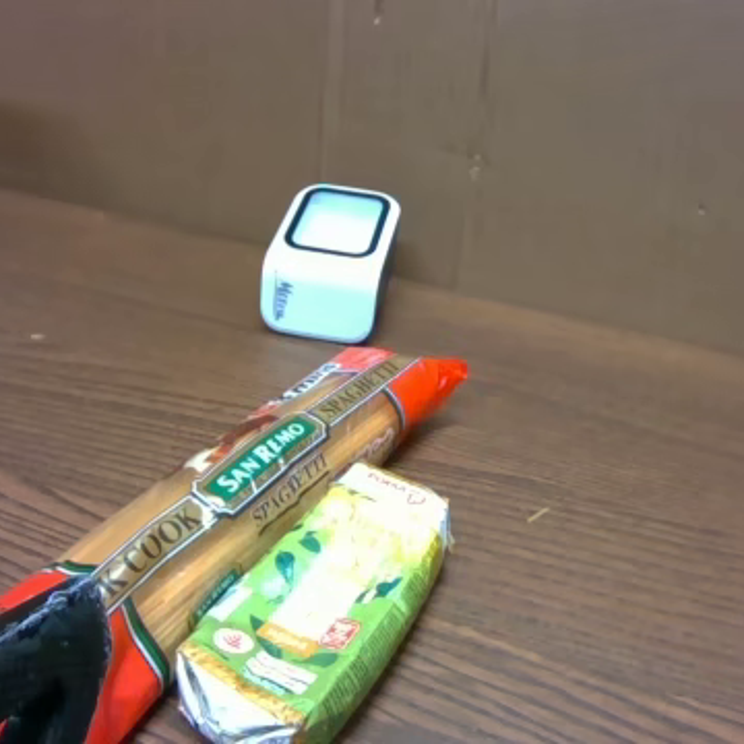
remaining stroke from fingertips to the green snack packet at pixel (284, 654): 0.106 meters
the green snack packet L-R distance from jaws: 0.053 meters to the left
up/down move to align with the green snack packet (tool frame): 0.124 meters down
